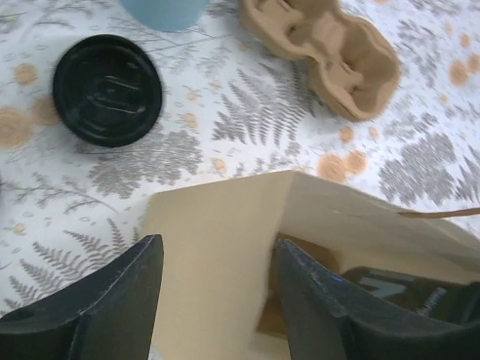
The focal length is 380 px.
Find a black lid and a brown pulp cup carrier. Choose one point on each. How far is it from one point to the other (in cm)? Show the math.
Black lid: at (106, 79), depth ≈ 31.9 cm
Brown pulp cup carrier: at (291, 10), depth ≈ 44.5 cm
Offset in the image plane ≈ 21.5 cm
Depth offset = 44.5 - 31.9 = 12.6 cm
Straight-line distance = √(offset in the image plane² + depth offset²) = √(21.5² + 12.6²) = 24.9 cm
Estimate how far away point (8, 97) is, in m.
0.356
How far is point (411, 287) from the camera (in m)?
0.254
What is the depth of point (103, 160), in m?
0.388
